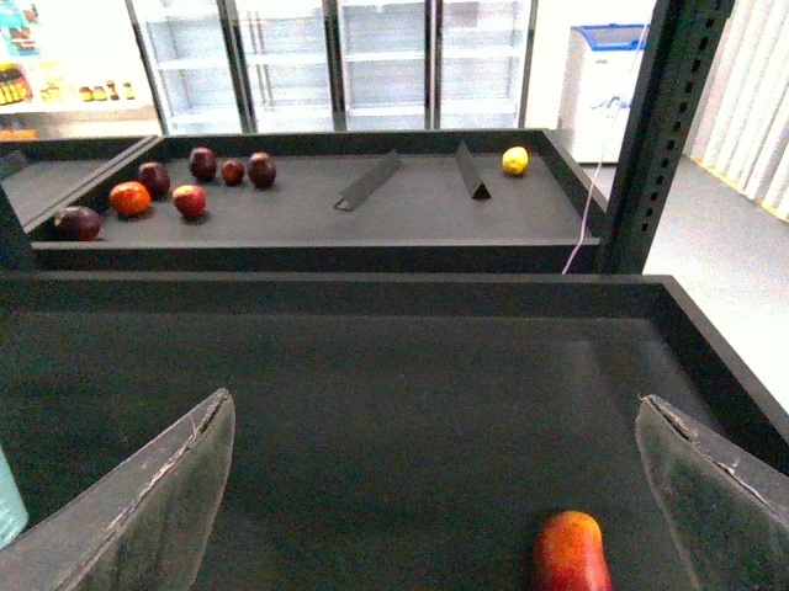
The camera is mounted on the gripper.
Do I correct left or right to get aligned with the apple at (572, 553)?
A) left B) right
B)
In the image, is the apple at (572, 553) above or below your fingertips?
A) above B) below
B)
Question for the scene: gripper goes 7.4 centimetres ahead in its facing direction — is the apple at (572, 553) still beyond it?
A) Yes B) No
A)
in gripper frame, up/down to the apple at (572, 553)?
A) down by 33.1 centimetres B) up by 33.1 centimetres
A)
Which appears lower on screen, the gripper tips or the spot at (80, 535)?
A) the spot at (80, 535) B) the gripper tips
A)
